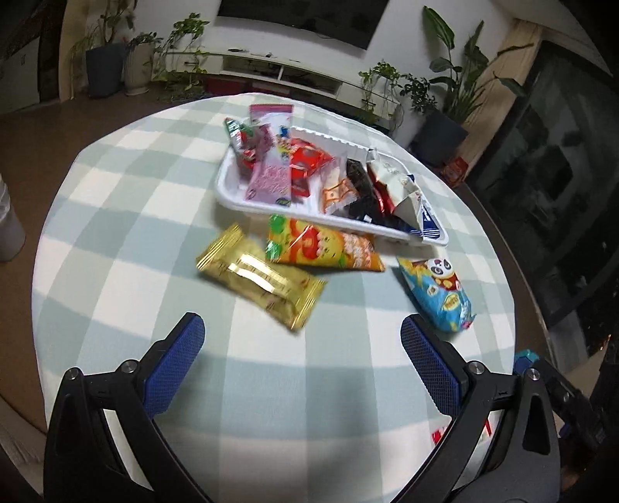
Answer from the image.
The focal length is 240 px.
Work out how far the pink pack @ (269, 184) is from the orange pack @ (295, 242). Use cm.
7.9 centimetres
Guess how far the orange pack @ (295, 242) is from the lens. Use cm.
20.6 centimetres
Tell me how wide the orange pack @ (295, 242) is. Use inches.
1.4 inches
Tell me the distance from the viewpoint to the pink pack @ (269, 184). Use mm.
246 millimetres
